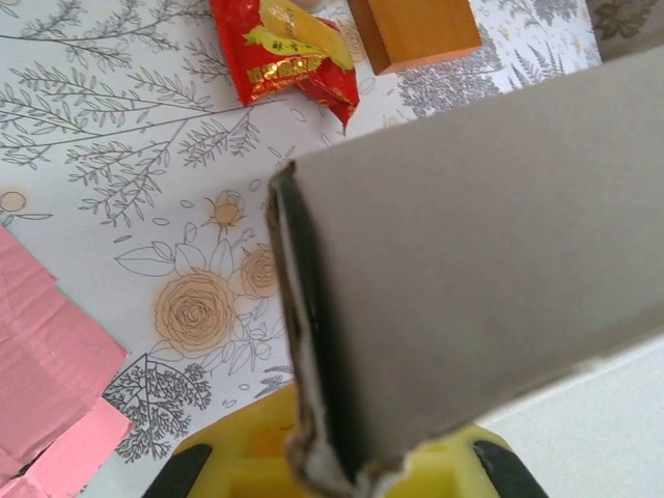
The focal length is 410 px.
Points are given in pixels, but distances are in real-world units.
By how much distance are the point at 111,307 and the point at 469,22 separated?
33.8cm

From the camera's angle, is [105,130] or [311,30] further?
[311,30]

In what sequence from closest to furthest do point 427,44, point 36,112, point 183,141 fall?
point 36,112, point 183,141, point 427,44

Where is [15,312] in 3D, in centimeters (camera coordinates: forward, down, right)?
(14.5, 2.3, -11.6)

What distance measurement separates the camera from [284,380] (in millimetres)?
224

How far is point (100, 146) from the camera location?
18.3cm

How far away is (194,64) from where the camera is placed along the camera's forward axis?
213 mm

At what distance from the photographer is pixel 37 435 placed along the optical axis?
0.482 ft

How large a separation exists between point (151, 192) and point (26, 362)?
88 mm

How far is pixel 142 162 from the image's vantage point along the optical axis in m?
0.193

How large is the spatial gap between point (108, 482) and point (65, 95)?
0.170 meters

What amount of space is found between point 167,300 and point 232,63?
119 millimetres

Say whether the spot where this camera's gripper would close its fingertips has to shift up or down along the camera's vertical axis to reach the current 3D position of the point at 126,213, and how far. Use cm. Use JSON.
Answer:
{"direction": "up", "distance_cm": 5.1}

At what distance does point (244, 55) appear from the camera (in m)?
0.200

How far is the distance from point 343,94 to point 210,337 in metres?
0.149

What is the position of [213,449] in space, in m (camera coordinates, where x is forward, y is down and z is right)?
(0.062, 0.031, -0.019)

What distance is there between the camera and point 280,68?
0.203 metres

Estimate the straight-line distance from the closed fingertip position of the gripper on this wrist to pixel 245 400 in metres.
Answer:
0.134

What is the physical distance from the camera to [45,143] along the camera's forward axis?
0.172 metres

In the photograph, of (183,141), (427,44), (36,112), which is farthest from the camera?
(427,44)

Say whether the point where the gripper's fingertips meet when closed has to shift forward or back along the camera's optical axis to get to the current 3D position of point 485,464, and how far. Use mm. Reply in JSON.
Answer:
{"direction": "back", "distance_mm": 37}

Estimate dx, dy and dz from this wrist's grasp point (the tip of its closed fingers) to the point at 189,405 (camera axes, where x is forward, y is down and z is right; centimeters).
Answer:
(10.0, 4.1, -7.2)

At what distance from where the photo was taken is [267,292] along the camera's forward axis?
0.224m

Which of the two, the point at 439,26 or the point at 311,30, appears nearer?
the point at 311,30

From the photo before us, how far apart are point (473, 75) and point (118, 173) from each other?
0.308 m

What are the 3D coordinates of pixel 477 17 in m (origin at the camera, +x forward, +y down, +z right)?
(0.374, -0.217, 0.133)

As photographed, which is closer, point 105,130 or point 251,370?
point 105,130
